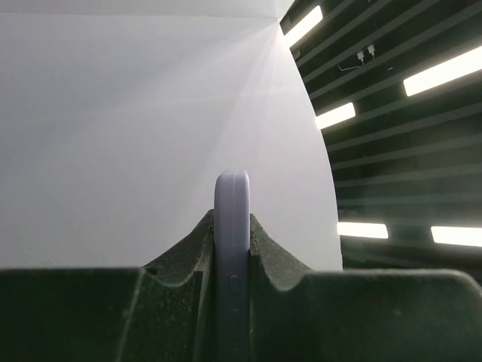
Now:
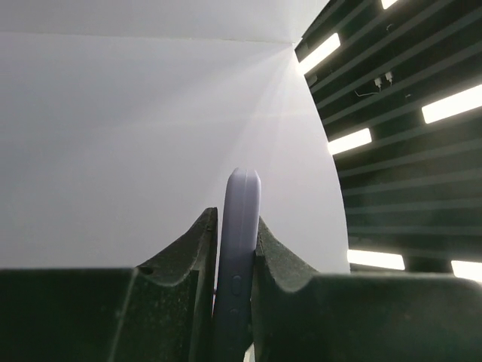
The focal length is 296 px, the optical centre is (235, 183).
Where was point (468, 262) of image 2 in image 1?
[447, 228]
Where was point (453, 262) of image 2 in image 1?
[432, 228]
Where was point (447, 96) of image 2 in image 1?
[428, 68]
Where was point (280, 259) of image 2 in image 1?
on the gripper
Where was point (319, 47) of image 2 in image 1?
[302, 20]
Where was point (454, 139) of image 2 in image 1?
[435, 111]
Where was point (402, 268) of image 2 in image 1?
[386, 237]
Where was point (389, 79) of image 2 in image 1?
[372, 52]
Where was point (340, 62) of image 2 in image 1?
[323, 35]
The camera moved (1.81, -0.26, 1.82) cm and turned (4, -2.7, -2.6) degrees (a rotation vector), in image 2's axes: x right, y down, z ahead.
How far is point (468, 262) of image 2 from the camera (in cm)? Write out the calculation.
Same point in image 1: (447, 228)
Lens distortion: small
Corrected for the turn = (447, 228) rotated by (-4, 2.7, 2.6) degrees = (469, 262)
Disparity in x = 469 - 468 = 1 px, too small to triangulate
Estimated depth: about 192.6 cm
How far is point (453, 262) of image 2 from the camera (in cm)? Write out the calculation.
Same point in image 1: (432, 228)
Lens distortion: small
Corrected for the turn = (432, 228) rotated by (-4, 2.7, 2.6) degrees = (453, 261)
Disparity in y = 261 - 262 = -1 px, too small to triangulate
Estimated depth: about 202.4 cm
